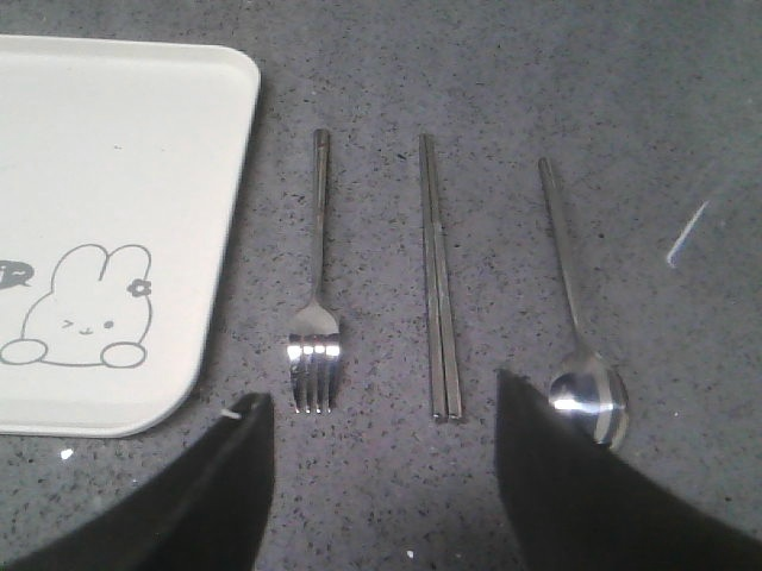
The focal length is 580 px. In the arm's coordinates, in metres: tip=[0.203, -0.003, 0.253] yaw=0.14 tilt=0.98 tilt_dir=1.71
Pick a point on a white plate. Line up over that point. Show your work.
White plate: pixel (125, 133)
Spot straight below the gripper: (393, 566)
Offset right in the picture: about -0.156 m
Offset up in the picture: about 0.238 m
Picture right, in the arm's axes = (cos(yaw), sin(yaw)) = (cos(0.14), sin(0.14)) = (0.990, 0.140)
Picture up, in the arm's axes = (-sin(yaw), cos(yaw)) = (-0.140, 0.990)
Move = offset right * picture right + offset up * picture up = -0.156 * (0.990, 0.140) + 0.238 * (-0.140, 0.990) = (-0.188, 0.214) m
Goal = tip + move = (0.203, -0.003) + (-0.188, 0.214) = (0.015, 0.211) m
Length of the move = sqrt((-0.188)^2 + 0.214^2) = 0.285 m
Lined up before the move (within 0.02 m)? 0.285 >= 0.02, so no
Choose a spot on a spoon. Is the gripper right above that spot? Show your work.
Spoon: pixel (588, 393)
Spot straight below the gripper: (393, 566)
Offset right in the picture: about 0.094 m
Offset up in the picture: about 0.073 m
Picture right, in the arm's axes = (cos(yaw), sin(yaw)) = (cos(0.14), sin(0.14)) = (0.990, 0.140)
Picture up, in the arm's axes = (-sin(yaw), cos(yaw)) = (-0.140, 0.990)
Move = offset right * picture right + offset up * picture up = 0.094 * (0.990, 0.140) + 0.073 * (-0.140, 0.990) = (0.083, 0.085) m
Goal = tip + move = (0.203, -0.003) + (0.083, 0.085) = (0.286, 0.082) m
Length of the move = sqrt(0.083^2 + 0.085^2) = 0.119 m
Lined up (within 0.02 m)? 0.119 >= 0.02, so no
